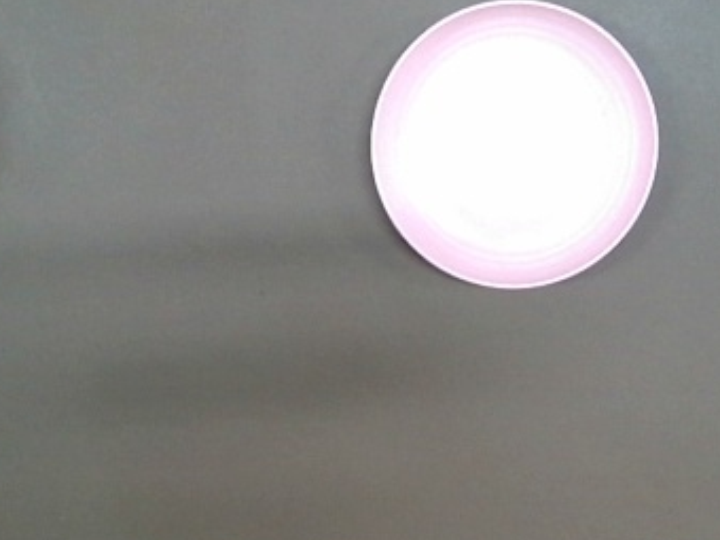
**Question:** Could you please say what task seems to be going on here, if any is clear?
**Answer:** No clear task is visible

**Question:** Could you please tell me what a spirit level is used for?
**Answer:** A spirit level is used to check whether a surface is perfectly horizontal or vertical.

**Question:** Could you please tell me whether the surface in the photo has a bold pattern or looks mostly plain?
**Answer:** Mostly plain

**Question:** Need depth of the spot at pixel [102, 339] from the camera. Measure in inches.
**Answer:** ~25.3 in

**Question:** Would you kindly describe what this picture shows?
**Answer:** A round plate with a pale pink rim and a bright white centre sits on a plain grey surface.

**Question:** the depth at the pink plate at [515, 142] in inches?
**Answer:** ~22.4 in

